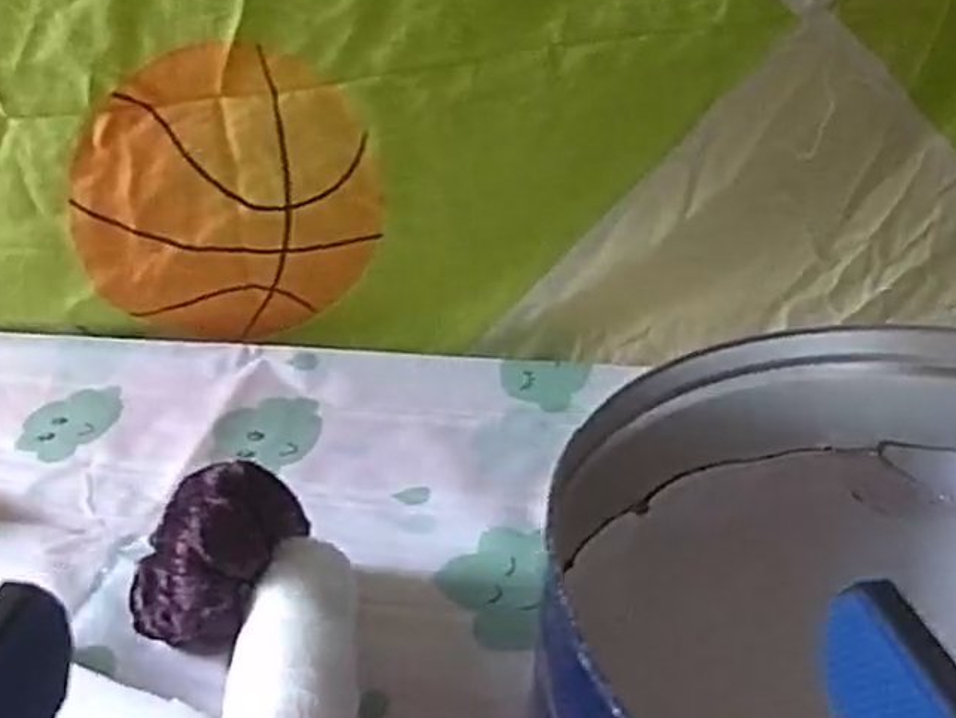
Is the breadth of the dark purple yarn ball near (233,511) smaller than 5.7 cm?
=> yes
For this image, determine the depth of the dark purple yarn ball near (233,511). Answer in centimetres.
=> approximately 23.4 cm
